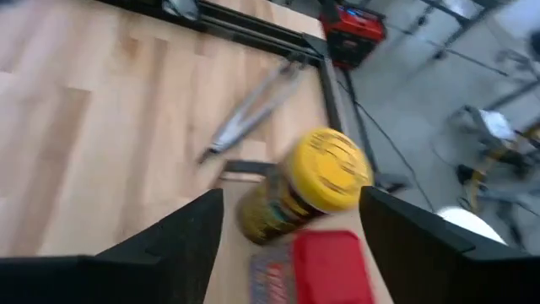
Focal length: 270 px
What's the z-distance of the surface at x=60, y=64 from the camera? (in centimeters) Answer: I'd say 38.6 centimeters.
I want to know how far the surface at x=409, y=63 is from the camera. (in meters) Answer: Depth: 2.709 meters.
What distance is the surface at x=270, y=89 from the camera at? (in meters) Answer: Around 0.528 meters.
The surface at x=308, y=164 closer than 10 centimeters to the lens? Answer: No
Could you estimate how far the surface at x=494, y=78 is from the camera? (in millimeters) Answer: Around 3422 millimeters.
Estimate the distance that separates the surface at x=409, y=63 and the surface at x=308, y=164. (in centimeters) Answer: Roughly 304.5 centimeters.
